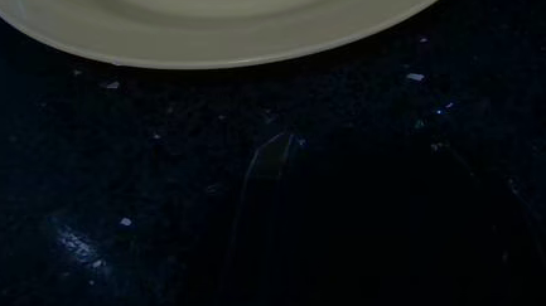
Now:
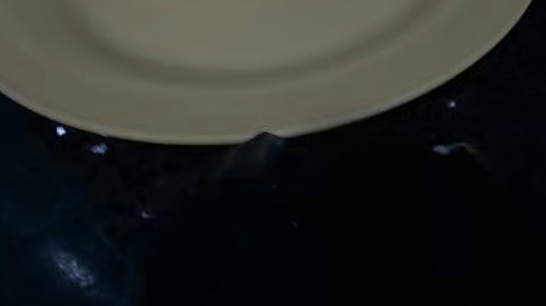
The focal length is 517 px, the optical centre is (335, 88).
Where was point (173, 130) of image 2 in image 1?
[176, 61]
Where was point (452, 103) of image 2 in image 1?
[424, 39]
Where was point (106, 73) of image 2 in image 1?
[114, 21]
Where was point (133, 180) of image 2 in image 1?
[141, 108]
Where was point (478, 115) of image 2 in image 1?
[445, 47]
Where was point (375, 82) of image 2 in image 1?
[352, 18]
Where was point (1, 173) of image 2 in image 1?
[25, 107]
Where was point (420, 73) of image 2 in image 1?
[392, 10]
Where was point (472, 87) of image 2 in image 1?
[440, 25]
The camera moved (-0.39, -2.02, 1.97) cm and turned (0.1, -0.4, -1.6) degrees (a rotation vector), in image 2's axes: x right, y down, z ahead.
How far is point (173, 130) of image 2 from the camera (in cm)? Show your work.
Match in image 1: (176, 61)
Lens distortion: small
With the camera's turn undone = (176, 61) rotated by (-0.1, 0.4, 1.6) degrees = (181, 58)
Parallax in y = 58 - 130 = -72 px
Pixels from centre = 58 - 88 = -30 px
Depth = (focal length * move down - pixels from centre * move ahead) / parallax = (517 * (-2.02) - (-30) * 1.97) / (-72) = (-1044.34 - (-59.1)) / (-72) = -985.24 / (-72) = 13.7 cm
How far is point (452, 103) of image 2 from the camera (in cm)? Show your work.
Match in image 1: (424, 39)
Lens distortion: small
With the camera's turn undone = (424, 39) rotated by (-0.1, 0.4, 1.6) degrees = (429, 42)
Parallax in y = 42 - 103 = -61 px
Pixels from centre = 42 - 88 = -46 px
Depth = (focal length * move down - pixels from centre * move ahead) / parallax = (517 * (-2.02) - (-46) * 1.97) / (-61) = (-1044.34 - (-90.62)) / (-61) = -953.72 / (-61) = 15.6 cm
